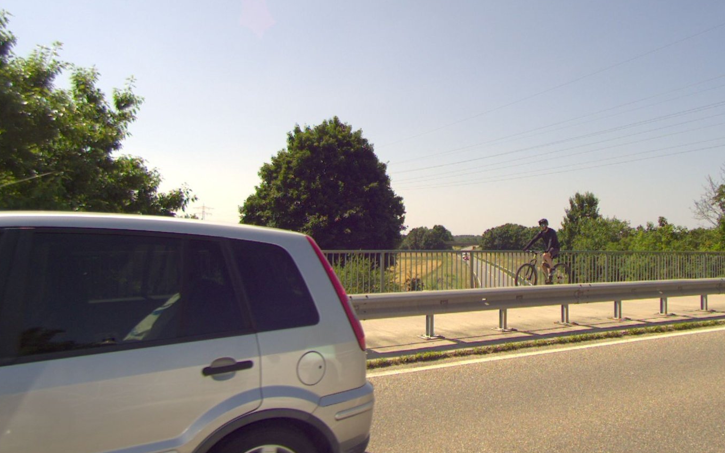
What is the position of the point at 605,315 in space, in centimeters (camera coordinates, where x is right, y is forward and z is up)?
(422, 886, -148)

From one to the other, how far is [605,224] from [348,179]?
29.3 meters

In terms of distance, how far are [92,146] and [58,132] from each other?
246 cm

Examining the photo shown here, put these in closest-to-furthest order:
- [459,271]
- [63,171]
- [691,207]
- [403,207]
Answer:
1. [459,271]
2. [63,171]
3. [691,207]
4. [403,207]

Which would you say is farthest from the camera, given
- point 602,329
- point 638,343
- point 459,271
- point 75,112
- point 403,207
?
point 403,207

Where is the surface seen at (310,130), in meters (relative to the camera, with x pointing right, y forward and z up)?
(-4.02, 41.47, 7.22)

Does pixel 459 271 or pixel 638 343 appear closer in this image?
pixel 459 271

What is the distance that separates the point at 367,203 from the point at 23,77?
29.3m

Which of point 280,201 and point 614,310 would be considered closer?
point 614,310

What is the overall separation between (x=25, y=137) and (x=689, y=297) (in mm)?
14387

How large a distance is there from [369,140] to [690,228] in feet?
80.6

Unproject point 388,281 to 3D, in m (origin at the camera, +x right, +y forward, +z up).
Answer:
(0.15, 2.94, -0.30)

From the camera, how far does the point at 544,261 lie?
42.1 feet

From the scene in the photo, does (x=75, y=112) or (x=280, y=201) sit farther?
(x=280, y=201)

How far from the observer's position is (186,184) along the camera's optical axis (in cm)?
1570

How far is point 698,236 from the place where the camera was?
1280 inches

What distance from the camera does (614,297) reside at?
29.4 ft

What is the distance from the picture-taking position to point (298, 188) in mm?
38462

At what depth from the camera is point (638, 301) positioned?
1066 cm

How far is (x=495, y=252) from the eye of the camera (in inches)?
520

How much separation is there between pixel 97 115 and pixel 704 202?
98.3 ft

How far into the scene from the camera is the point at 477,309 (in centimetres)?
305

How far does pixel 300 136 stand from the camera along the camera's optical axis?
4028 centimetres
